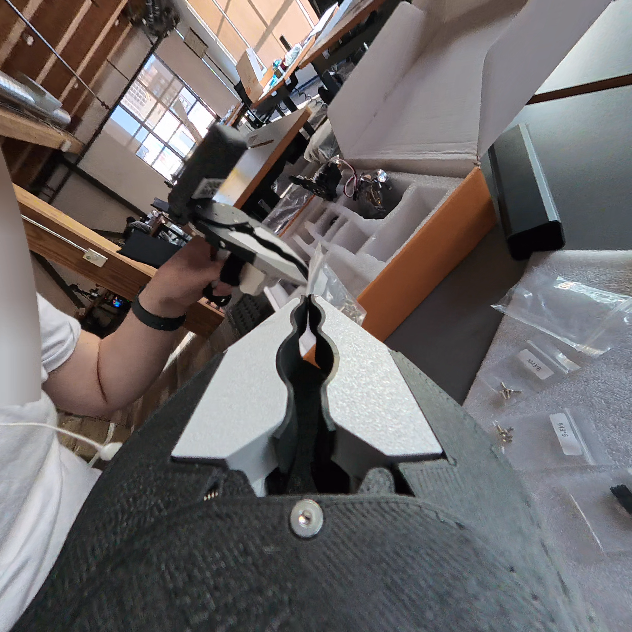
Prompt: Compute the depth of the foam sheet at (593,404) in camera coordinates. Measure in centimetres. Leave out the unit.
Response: 21.4

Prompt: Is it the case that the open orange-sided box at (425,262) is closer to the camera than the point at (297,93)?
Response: yes

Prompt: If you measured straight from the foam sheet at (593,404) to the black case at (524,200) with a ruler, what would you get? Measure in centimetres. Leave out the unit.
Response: 20.5

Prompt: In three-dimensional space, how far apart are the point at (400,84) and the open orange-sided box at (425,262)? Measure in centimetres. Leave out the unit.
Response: 41.8

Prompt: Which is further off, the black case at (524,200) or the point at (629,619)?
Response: black case at (524,200)

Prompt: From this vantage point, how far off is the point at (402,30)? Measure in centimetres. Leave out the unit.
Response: 51.7

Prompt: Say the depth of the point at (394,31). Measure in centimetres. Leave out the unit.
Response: 51.4

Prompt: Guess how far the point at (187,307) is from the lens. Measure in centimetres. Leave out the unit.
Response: 36.9

